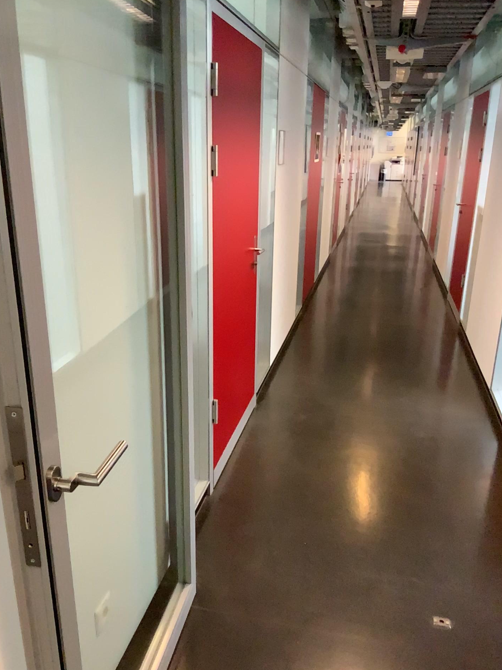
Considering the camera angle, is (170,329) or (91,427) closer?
(91,427)

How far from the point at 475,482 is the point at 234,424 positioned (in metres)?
1.28

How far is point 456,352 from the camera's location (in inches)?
182

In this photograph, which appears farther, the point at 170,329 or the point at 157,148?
the point at 170,329

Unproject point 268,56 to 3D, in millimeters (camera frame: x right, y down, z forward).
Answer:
(99, -1560, 3138)

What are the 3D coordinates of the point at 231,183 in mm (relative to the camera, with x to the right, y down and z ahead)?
(-90, -703, 2607)

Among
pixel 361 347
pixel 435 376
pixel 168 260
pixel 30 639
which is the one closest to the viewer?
pixel 30 639

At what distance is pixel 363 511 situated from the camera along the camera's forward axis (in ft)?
8.66

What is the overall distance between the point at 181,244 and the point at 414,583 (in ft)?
5.21

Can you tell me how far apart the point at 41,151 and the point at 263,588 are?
1764 millimetres

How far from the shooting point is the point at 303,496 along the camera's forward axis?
276 centimetres

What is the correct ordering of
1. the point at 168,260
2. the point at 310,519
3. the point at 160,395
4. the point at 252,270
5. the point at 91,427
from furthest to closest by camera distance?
the point at 252,270, the point at 310,519, the point at 160,395, the point at 168,260, the point at 91,427

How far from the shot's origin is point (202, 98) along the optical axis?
1855 mm

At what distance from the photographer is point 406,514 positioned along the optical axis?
2.62m

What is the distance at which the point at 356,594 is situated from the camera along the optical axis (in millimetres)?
2157

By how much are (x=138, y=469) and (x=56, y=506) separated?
0.78m

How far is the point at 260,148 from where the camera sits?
3198 mm

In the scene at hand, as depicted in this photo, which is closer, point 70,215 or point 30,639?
point 30,639

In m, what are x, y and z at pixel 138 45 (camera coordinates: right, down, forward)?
(-0.30, -0.77, 1.50)

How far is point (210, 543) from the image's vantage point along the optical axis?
2.42m

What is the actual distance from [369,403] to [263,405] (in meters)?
0.71

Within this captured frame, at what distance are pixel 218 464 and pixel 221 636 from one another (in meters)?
1.00

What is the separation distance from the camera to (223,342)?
8.95ft
